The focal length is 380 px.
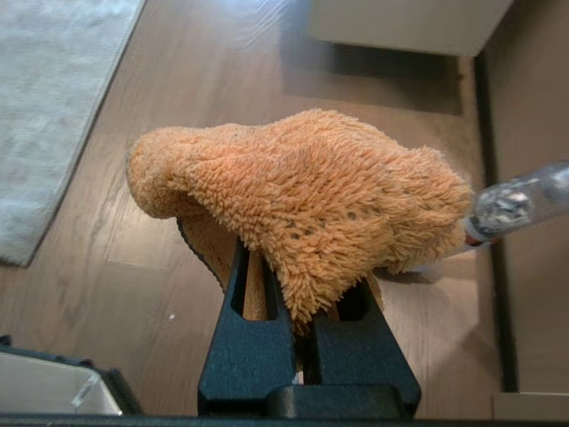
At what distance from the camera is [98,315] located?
0.700m

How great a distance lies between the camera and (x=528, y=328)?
0.652 m

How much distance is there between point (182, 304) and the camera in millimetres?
721

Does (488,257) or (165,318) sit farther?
(488,257)

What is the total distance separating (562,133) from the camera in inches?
26.03

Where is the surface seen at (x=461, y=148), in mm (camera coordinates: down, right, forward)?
(-153, 412, 923)

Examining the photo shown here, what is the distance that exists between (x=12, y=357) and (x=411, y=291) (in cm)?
67.3

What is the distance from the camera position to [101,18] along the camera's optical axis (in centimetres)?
101.4

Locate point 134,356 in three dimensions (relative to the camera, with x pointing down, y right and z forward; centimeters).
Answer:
(26.5, -28.2, 67.5)

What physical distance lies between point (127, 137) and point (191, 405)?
60.0 cm

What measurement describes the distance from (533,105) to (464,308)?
408 mm

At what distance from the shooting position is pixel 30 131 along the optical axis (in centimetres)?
85.0

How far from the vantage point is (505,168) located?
809 millimetres

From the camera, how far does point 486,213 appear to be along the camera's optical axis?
1.768ft

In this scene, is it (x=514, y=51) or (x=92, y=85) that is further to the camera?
(x=92, y=85)

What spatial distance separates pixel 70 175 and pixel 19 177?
11.5 centimetres

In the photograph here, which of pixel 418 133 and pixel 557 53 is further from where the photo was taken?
pixel 418 133

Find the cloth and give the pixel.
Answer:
[301,196]
